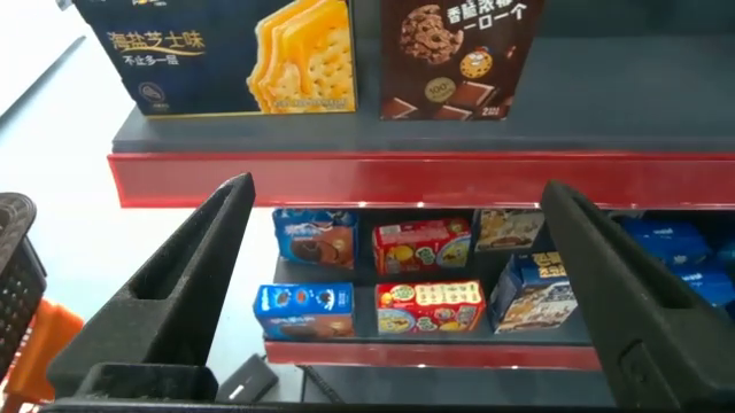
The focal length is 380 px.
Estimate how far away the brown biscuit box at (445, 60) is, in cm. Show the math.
Actual size ≈ 8.2 cm
Edges: (383, 60), (525, 60)
Size in the image = 525 − 383 = 142 px
Depth = focal length × actual size ÷ size in the image = 380 × 8.2 ÷ 142 = 21.9 cm
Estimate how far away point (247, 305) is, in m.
1.122
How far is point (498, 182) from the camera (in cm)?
24.4
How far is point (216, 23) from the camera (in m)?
0.216
